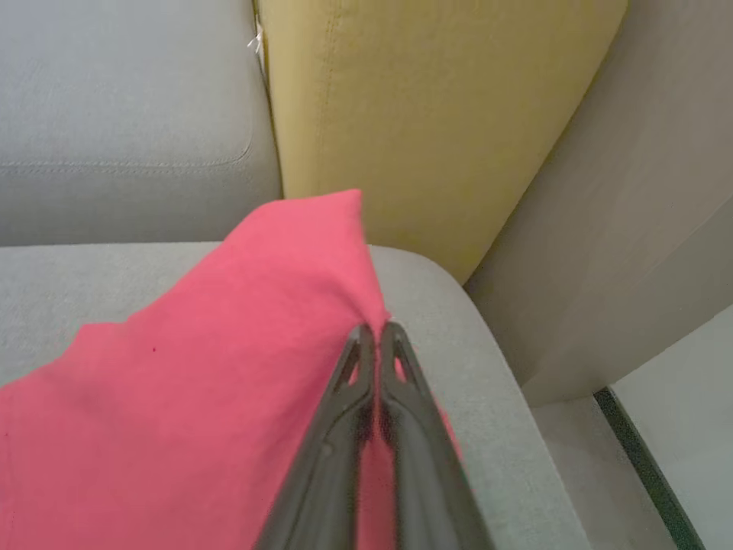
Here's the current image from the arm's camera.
the yellow back cushion seen at (x=417, y=114) z-depth (inches) = 14
the point at (x=563, y=209) or the point at (x=126, y=274) in front = point at (x=126, y=274)
depth to the point at (x=456, y=245) (inches) = 20
depth of the point at (x=687, y=76) (inches) = 12
range the yellow back cushion seen at (x=417, y=114) to the point at (x=126, y=274) (inches) = 11
distance camera to the point at (x=89, y=21) (inches) = 24
